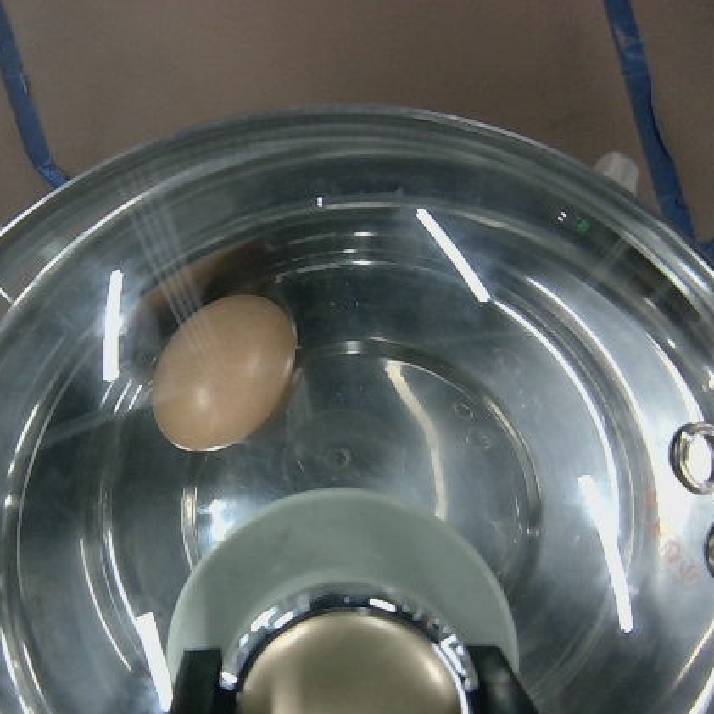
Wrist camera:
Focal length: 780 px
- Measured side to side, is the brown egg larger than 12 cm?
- No
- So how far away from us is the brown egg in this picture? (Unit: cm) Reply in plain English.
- I'd estimate 26.4 cm.
